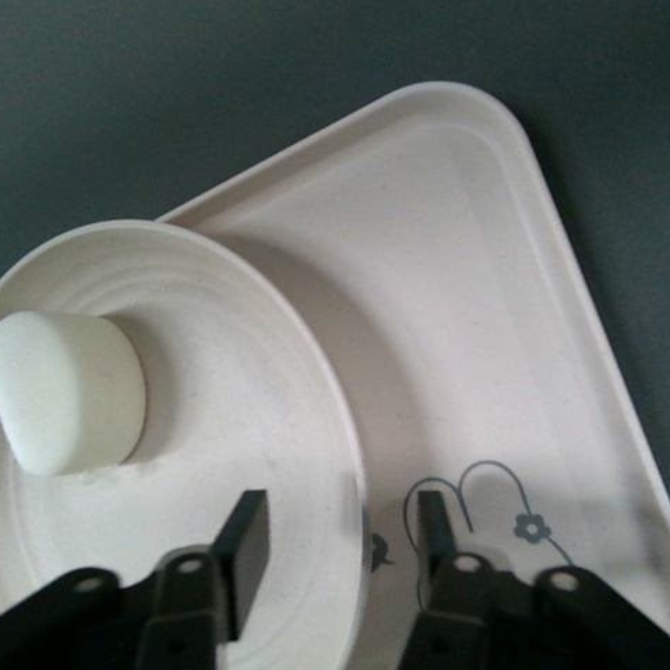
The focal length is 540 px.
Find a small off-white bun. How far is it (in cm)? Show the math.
Position in the image: (64, 380)
Endpoints: (48, 313), (87, 469)
Size in the image = √((87 - 48)² + (469 - 313)²) = 161 px
Actual size ≈ 5.7 cm
Depth = focal length × actual size / size in the image = 540 × 5.7 / 161 = 19.1 cm
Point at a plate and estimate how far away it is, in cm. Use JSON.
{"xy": [247, 412], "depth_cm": 20.0}
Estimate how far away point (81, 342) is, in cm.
19.0
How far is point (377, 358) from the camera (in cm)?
18.4
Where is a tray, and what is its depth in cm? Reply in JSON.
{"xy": [406, 229], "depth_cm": 18.2}
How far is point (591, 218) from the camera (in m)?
0.164
